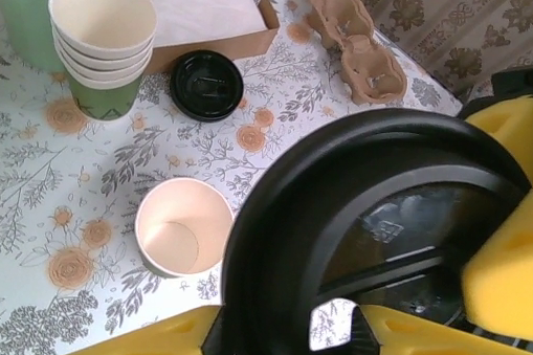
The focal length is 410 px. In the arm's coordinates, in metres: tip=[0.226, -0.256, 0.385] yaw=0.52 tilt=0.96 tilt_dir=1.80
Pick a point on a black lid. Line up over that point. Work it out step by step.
Black lid: at (364, 216)
Where the gripper would land: (292, 323)
Offset right in the image ≈ 0.008 m
Offset up in the image ≈ 0.021 m
Image right, in the arm's axes = (cos(yaw), sin(yaw)) = (cos(0.52), sin(0.52)) = (0.868, 0.497)
Image up, in the arm's axes = (-sin(yaw), cos(yaw)) = (-0.497, 0.868)
Move = offset right · image right + offset up · image up = 0.008 · (0.868, 0.497) + 0.021 · (-0.497, 0.868) = (-0.003, 0.022) m
New position = tip + move = (0.226, -0.256) + (-0.003, 0.022) = (0.223, -0.234) m
Distance to move = √((-0.003)² + 0.022²) = 0.022 m
Already lined up (within 0.02 m)? 0.022 ≥ 0.02, so no
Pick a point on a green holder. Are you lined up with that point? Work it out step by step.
Green holder: at (35, 1)
Where the gripper would land: (292, 323)
Offset right in the image ≈ -0.155 m
Offset up in the image ≈ 0.303 m
Image right, in the arm's axes = (cos(yaw), sin(yaw)) = (cos(0.52), sin(0.52)) = (0.868, 0.497)
Image up, in the arm's axes = (-sin(yaw), cos(yaw)) = (-0.497, 0.868)
Move = offset right · image right + offset up · image up = -0.155 · (0.868, 0.497) + 0.303 · (-0.497, 0.868) = (-0.285, 0.186) m
New position = tip + move = (0.226, -0.256) + (-0.285, 0.186) = (-0.059, -0.070) m
Distance to move = √((-0.285)² + 0.186²) = 0.340 m
Lined up (within 0.02 m)? 0.340 ≥ 0.02, so no
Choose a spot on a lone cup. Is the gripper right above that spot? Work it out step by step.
Lone cup: at (184, 231)
Where the gripper would land: (292, 323)
Offset right in the image ≈ 0.019 m (as if seen from straight overhead; perspective puts the point's pixel left of the landing spot)
Offset up in the image ≈ 0.136 m
Image right, in the arm's axes = (cos(yaw), sin(yaw)) = (cos(0.52), sin(0.52)) = (0.868, 0.497)
Image up, in the arm's axes = (-sin(yaw), cos(yaw)) = (-0.497, 0.868)
Move = offset right · image right + offset up · image up = 0.019 · (0.868, 0.497) + 0.136 · (-0.497, 0.868) = (-0.051, 0.127) m
New position = tip + move = (0.226, -0.256) + (-0.051, 0.127) = (0.175, -0.129) m
Distance to move = √((-0.051)² + 0.127²) = 0.137 m
Lined up (within 0.02 m)? 0.137 ≥ 0.02, so no
